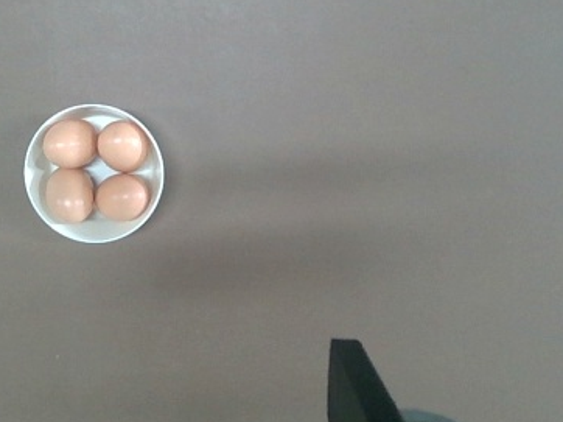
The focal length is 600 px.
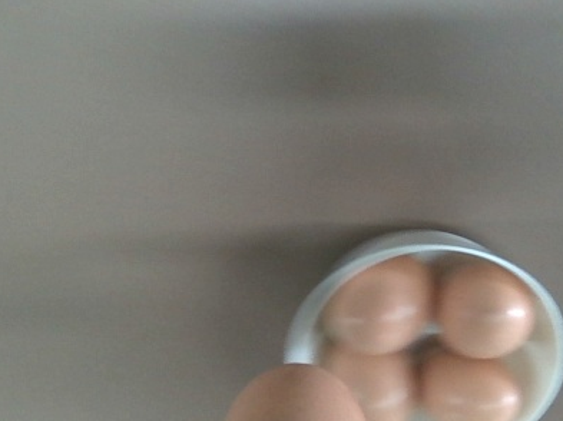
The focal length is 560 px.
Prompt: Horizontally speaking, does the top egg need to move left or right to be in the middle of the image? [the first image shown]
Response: Right

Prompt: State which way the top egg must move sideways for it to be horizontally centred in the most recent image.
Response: Left

